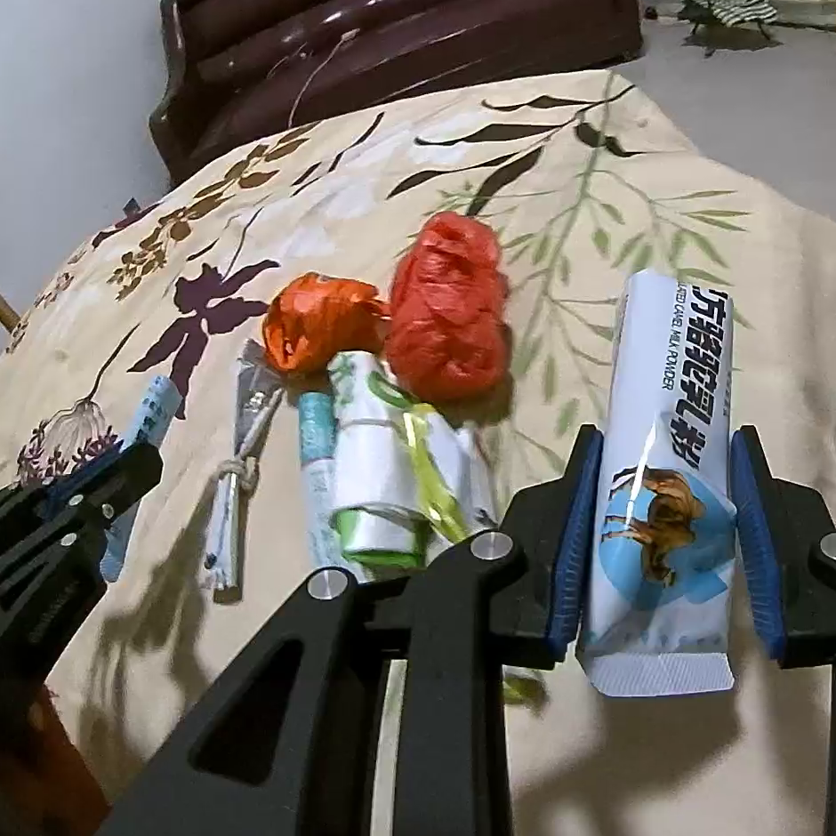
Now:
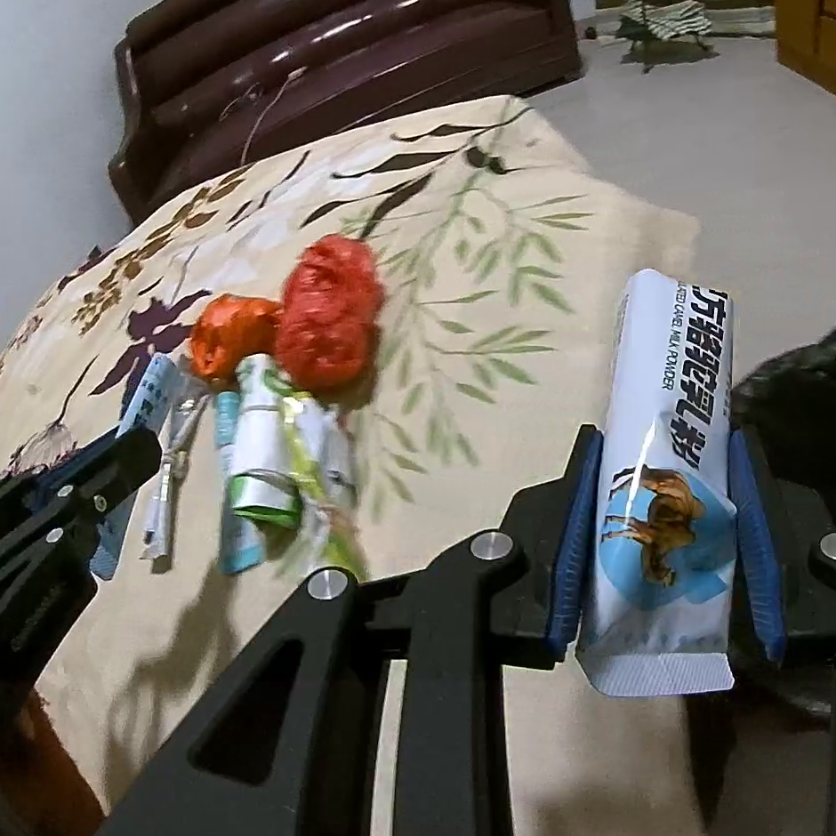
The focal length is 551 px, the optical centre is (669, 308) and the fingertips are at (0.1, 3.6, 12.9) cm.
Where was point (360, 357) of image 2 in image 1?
[498, 365]
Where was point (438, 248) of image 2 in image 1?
[570, 236]
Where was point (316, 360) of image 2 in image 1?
[445, 367]
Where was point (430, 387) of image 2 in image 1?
[587, 404]
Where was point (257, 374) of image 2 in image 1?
[361, 378]
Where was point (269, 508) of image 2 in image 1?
[390, 551]
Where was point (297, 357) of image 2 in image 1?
[419, 361]
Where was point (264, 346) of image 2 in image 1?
[362, 339]
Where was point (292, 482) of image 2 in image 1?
[418, 518]
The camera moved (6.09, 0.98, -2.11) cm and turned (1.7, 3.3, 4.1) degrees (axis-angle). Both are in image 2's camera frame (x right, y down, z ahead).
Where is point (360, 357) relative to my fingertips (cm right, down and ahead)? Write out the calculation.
Same point in image 1: (498, 365)
Lens distortion: too large to triangulate
Estimated depth ≈ 20.7 cm
Right of the camera ≈ -13.1 cm
Down from the camera ≈ 2.1 cm
Offset = (right, down, depth) - fingertips = (-13.1, 2.1, 20.7) - (0.1, 3.6, 12.9) = (-13.2, -1.5, 7.8) cm
If I closed now, would that point be between the fingertips? no
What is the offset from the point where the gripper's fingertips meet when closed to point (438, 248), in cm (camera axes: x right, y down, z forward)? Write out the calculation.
Same point in image 1: (570, 236)
Lens distortion: too large to triangulate
Estimated depth ≈ 27.9 cm
Right of the camera ≈ -12.5 cm
Down from the camera ≈ -3.3 cm
Offset = (right, down, depth) - fingertips = (-12.5, -3.3, 27.9) - (0.1, 3.6, 12.9) = (-12.6, -6.9, 15.0) cm
If I closed now, would that point be between the fingertips? no
